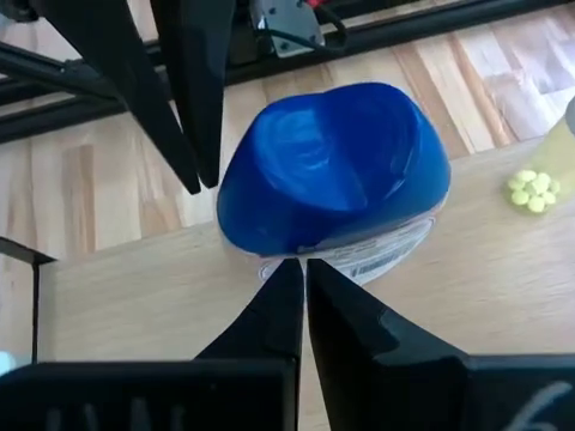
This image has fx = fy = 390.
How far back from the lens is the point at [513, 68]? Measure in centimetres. 38.5
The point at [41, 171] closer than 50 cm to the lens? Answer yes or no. Yes.
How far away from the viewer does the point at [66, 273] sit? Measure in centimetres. 18.6
